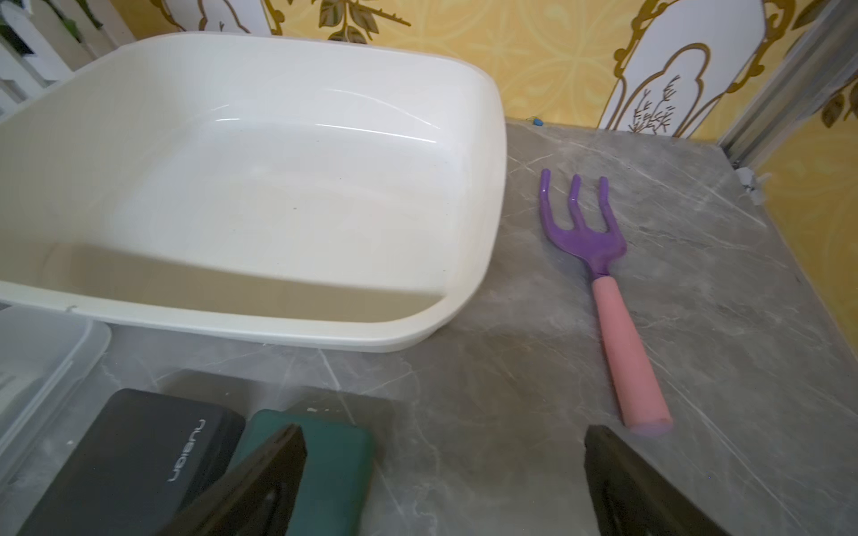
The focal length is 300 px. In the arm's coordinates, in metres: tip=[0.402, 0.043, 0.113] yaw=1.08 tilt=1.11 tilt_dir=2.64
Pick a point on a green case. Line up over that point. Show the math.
Green case: pixel (340, 463)
Spot straight below the gripper: (430, 475)
Error right in the image ~ -0.049 m
Error up in the image ~ 0.002 m
Image right, in the arm's axes = (cos(yaw), sin(yaw)) = (cos(1.08), sin(1.08)) = (0.471, 0.882)
Image up, in the arm's axes = (-sin(yaw), cos(yaw)) = (-0.882, 0.471)
Move = error right * image right + error up * image up = -0.049 * (0.471, 0.882) + 0.002 * (-0.882, 0.471) = (-0.025, -0.042) m
New position = tip + move = (0.402, 0.043) + (-0.025, -0.042) = (0.377, 0.001) m
Distance to move = sqrt((-0.025)**2 + (-0.042)**2) = 0.049 m
Lined up already (within 0.02 m)? 0.049 >= 0.02, so no
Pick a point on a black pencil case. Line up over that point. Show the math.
Black pencil case: pixel (135, 459)
Spot straight below the gripper: (430, 475)
Error right in the image ~ -0.159 m
Error up in the image ~ 0.002 m
Image right, in the arm's axes = (cos(yaw), sin(yaw)) = (cos(1.08), sin(1.08)) = (0.471, 0.882)
Image up, in the arm's axes = (-sin(yaw), cos(yaw)) = (-0.882, 0.471)
Move = error right * image right + error up * image up = -0.159 * (0.471, 0.882) + 0.002 * (-0.882, 0.471) = (-0.077, -0.139) m
New position = tip + move = (0.402, 0.043) + (-0.077, -0.139) = (0.325, -0.096) m
Distance to move = sqrt((-0.077)**2 + (-0.139)**2) = 0.159 m
Lined up already (within 0.02 m)? 0.159 >= 0.02, so no
